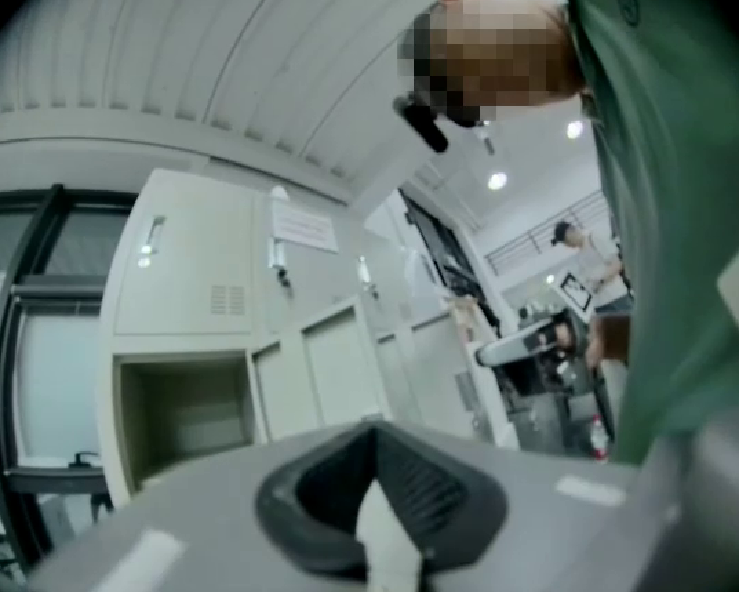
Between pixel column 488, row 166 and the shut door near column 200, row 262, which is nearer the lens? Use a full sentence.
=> When the shut door near column 200, row 262 and pixel column 488, row 166 are compared by distance to the camera, the closer is the shut door near column 200, row 262.
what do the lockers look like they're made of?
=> they look like they're made of painted metal.
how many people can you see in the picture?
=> two people
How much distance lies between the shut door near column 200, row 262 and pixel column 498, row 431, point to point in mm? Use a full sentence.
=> The distance from the shut door near column 200, row 262 to pixel column 498, row 431 is 1230 mm.
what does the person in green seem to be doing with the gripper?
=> it's not clear, but they seem to be using it near some lockers, one of which is open and empty.
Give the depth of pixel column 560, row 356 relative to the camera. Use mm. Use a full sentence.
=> Pixel column 560, row 356 appears at a camera distance of 200 mm.
